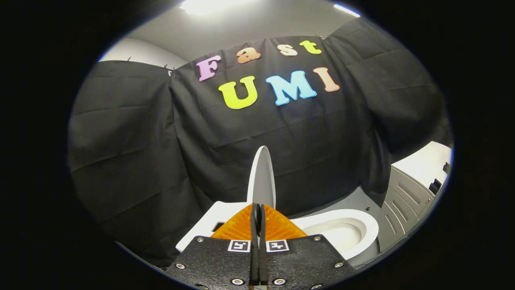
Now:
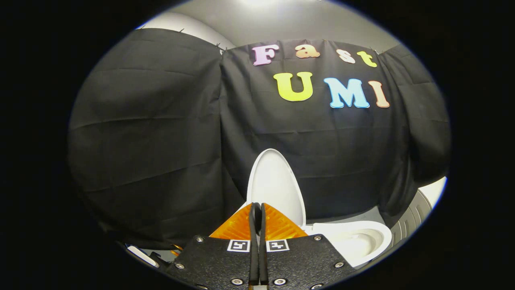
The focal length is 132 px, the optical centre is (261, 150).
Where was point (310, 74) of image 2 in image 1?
[252, 77]
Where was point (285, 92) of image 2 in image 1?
[231, 101]
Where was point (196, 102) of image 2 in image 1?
[154, 130]
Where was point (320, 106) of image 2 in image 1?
[267, 107]
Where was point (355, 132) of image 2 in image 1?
[309, 123]
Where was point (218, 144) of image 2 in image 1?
[183, 164]
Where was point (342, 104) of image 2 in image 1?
[287, 100]
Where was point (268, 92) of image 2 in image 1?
[216, 106]
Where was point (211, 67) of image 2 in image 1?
[161, 92]
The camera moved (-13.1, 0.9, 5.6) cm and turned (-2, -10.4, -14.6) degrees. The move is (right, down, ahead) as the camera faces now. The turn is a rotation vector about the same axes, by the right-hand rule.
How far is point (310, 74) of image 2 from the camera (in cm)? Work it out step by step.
Same point in image 1: (252, 77)
Lens distortion: too large to triangulate
Estimated depth ~ 85.5 cm
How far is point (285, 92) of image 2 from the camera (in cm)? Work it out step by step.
Same point in image 1: (231, 101)
Lens distortion: too large to triangulate
Estimated depth ~ 91.8 cm
